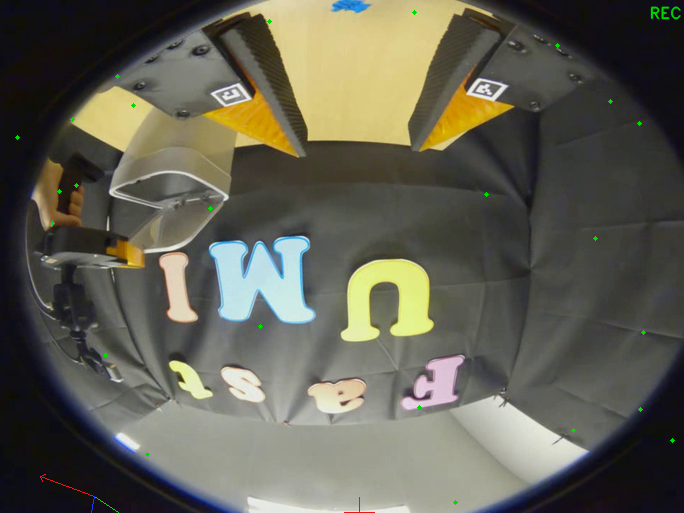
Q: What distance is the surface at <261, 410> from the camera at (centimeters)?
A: 72.7 cm
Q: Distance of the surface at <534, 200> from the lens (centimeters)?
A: 71.4 cm
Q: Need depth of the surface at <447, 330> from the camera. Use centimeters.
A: 78.4 cm
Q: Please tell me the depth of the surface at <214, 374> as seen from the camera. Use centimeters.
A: 69.8 cm
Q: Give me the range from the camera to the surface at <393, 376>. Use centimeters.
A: 77.4 cm
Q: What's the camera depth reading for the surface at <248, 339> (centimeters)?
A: 71.6 cm
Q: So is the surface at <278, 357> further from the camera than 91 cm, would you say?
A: no
